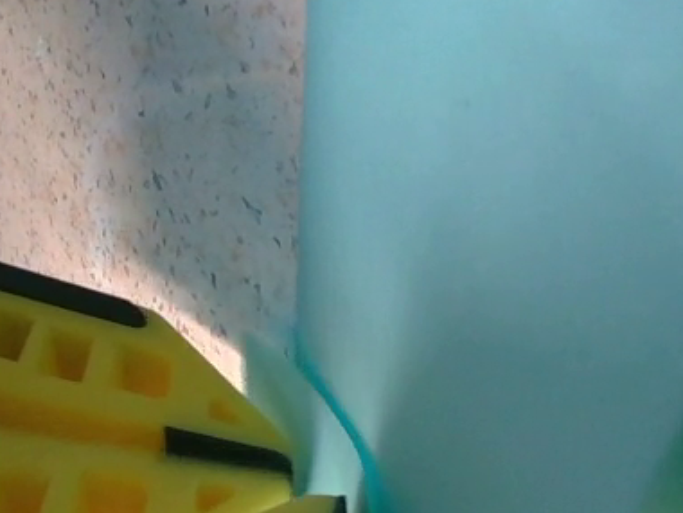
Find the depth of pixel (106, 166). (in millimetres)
190 millimetres
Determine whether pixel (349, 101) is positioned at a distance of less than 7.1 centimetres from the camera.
no
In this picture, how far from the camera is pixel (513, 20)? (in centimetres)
7.6 centimetres
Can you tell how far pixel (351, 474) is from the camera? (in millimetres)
109 millimetres
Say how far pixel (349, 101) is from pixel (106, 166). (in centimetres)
10.4 centimetres
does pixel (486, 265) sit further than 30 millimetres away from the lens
yes
